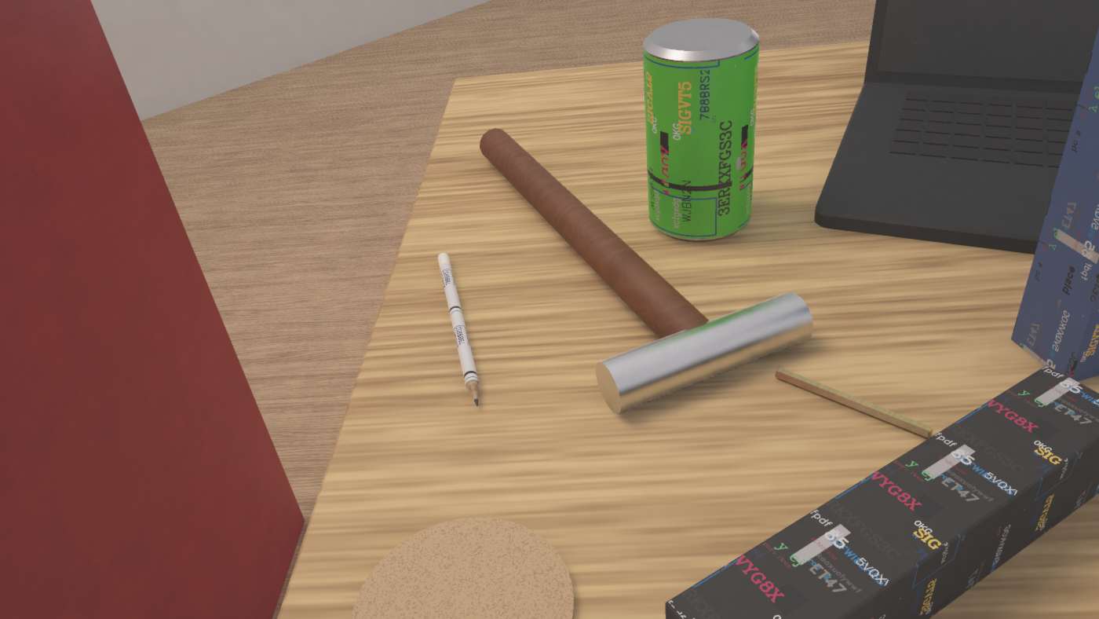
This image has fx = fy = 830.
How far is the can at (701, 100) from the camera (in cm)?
49.1
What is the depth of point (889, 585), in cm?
26.4
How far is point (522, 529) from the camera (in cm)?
34.6
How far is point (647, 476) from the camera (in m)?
0.37
